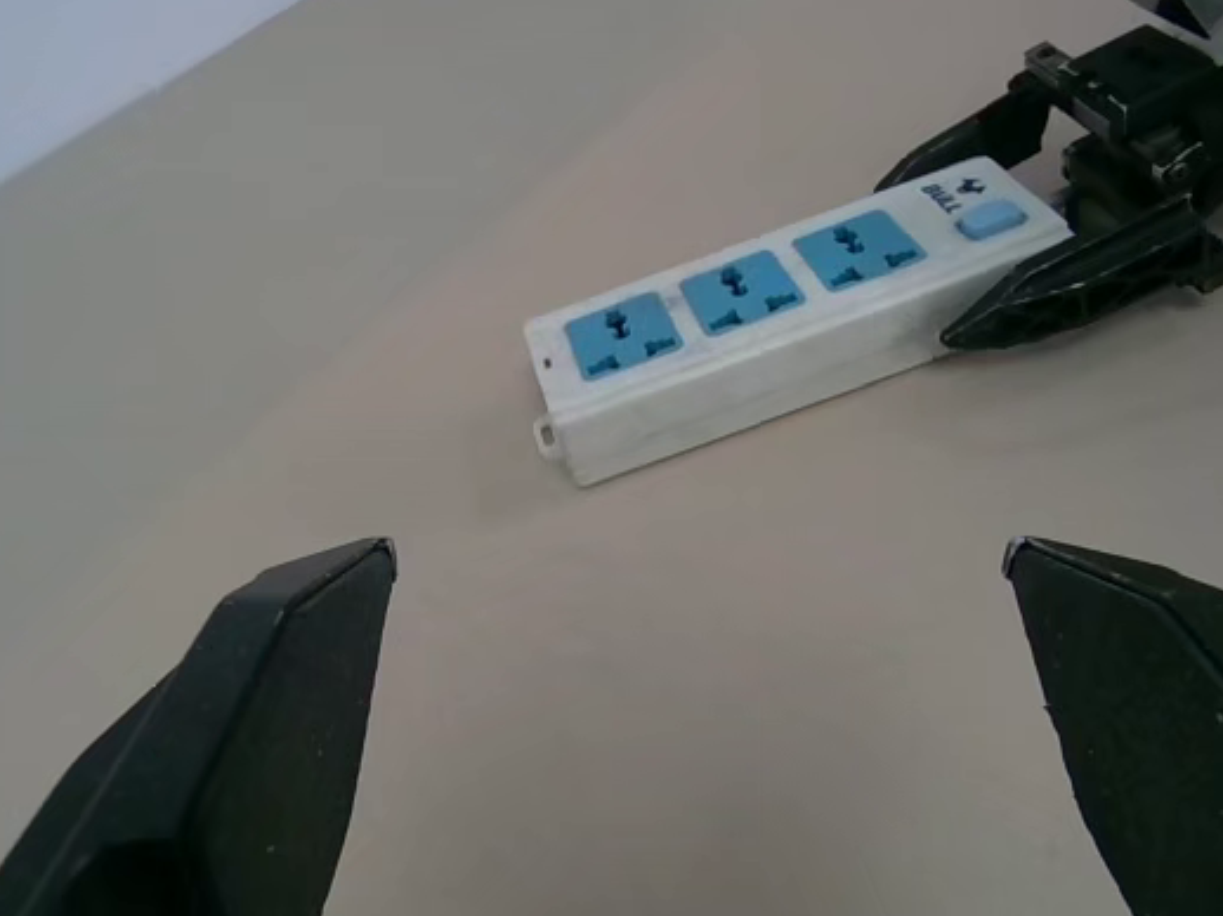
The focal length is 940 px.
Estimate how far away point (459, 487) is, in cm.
31.7
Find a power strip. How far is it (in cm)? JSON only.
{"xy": [832, 303], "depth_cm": 28.1}
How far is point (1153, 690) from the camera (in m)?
0.075
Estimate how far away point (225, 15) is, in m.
0.595
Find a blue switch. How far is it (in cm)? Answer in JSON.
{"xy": [999, 216], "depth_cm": 28.5}
